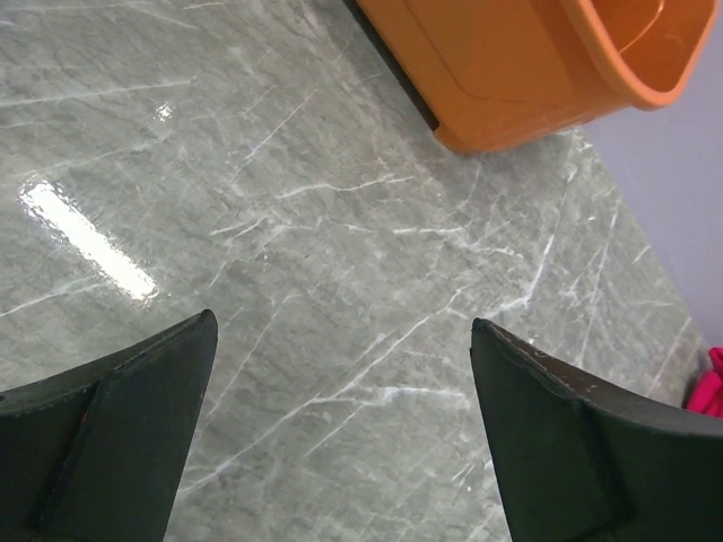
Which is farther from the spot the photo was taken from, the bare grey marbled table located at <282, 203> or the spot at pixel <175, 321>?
bare grey marbled table located at <282, 203>
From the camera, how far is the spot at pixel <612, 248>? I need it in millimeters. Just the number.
563
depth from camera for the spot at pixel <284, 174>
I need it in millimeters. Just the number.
317
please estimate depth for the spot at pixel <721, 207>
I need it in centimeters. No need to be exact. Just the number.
54
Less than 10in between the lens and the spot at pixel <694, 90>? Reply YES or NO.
NO
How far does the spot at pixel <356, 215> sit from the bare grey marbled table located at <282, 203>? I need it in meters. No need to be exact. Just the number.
0.06
